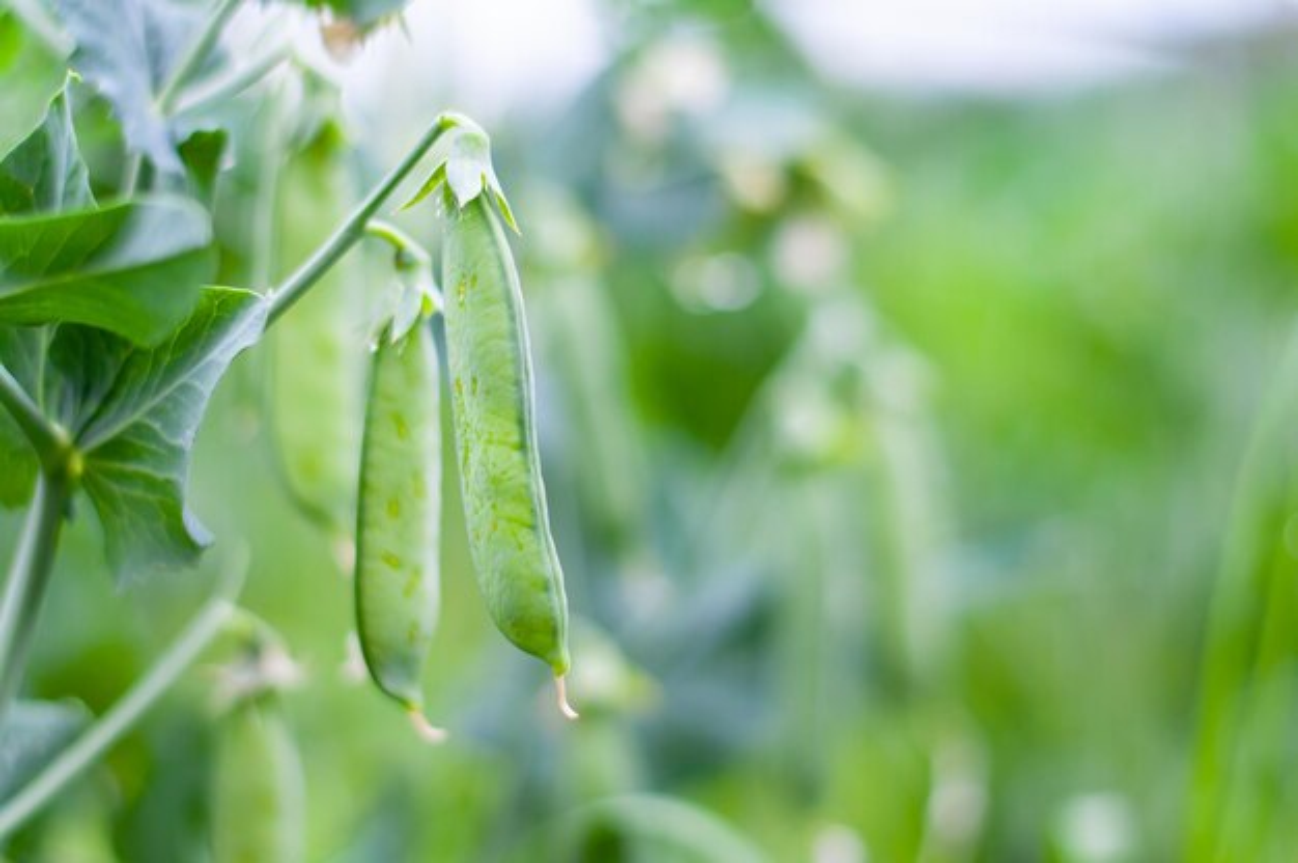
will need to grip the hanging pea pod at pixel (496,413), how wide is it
0.011 metres
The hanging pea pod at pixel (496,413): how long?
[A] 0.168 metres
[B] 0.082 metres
B
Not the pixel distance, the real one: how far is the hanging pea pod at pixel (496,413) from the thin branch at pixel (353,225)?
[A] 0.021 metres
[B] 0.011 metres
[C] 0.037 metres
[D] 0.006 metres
C
